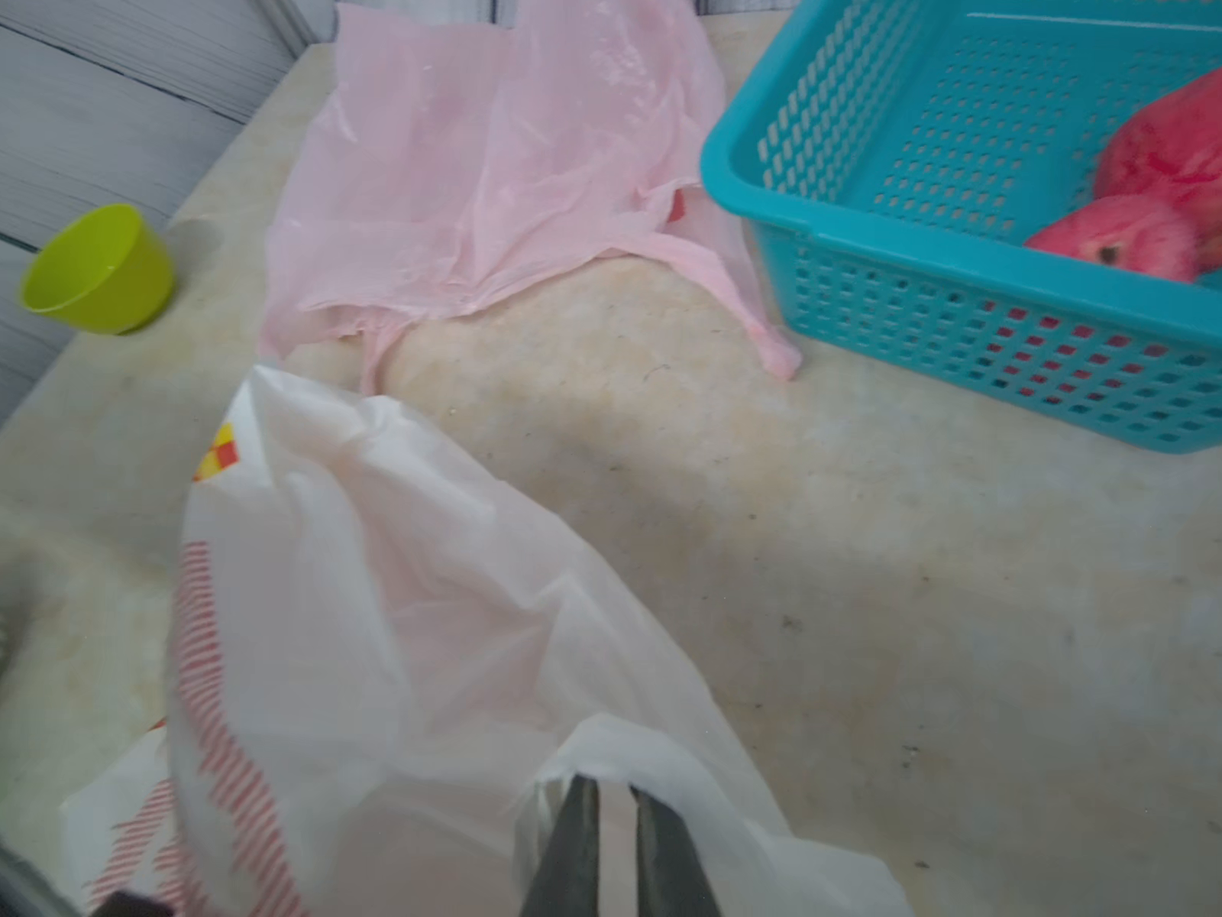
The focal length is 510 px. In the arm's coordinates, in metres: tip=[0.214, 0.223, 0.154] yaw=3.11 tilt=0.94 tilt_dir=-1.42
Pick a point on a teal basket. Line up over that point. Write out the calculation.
Teal basket: at (918, 125)
Spot straight below the gripper: (624, 778)
Gap right in the image ≈ 0.154 m
Gap up in the image ≈ 0.335 m
Image right, in the arm's axes = (cos(yaw), sin(yaw)) = (cos(3.11), sin(3.11)) = (-1.000, 0.032)
Image up, in the arm's axes = (-sin(yaw), cos(yaw)) = (-0.032, -1.000)
Move = gap right × image right + gap up × image up = 0.154 × (-1.000, 0.032) + 0.335 × (-0.032, -1.000) = (-0.165, -0.330) m
Target = tip + move = (0.214, 0.223) + (-0.165, -0.330) = (0.049, -0.107) m
Length of the move = √((-0.165)² + (-0.330)²) = 0.369 m
Lined up before the move (within 0.02 m)? 0.369 ≥ 0.02, so no
